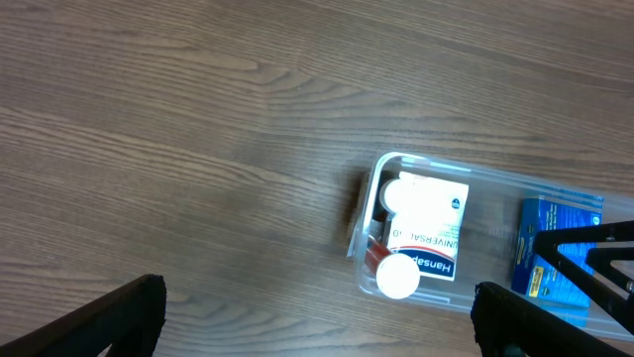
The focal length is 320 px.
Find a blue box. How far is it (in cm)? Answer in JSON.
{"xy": [540, 282], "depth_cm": 35.9}
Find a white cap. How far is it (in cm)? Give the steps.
Position in the image: (397, 269)
Opposite edges: (398, 253), (398, 298)
Span in the image = 298 - 253 = 45 px
True span: about 3.5 cm
Distance from the camera = focal length * true span / span in the image = 320 * 3.5 / 45 = 24.9 cm
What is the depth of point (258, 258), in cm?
37.5
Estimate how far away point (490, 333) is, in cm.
8.6
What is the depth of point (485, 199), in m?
0.399
